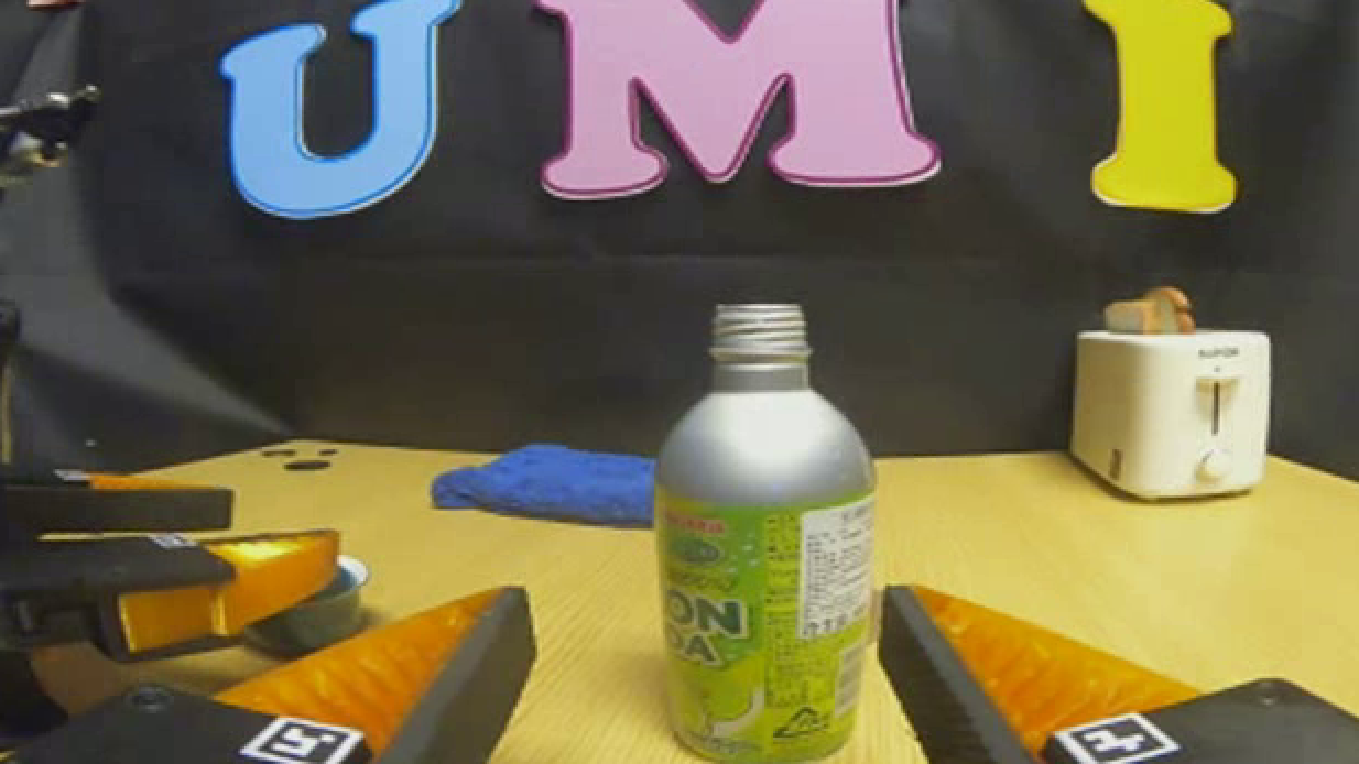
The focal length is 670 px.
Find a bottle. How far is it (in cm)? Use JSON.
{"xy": [765, 476], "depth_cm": 17.2}
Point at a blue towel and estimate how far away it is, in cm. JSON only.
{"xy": [551, 483], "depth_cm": 50.0}
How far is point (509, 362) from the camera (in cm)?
64.2
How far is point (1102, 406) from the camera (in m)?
0.510
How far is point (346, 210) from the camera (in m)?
0.591
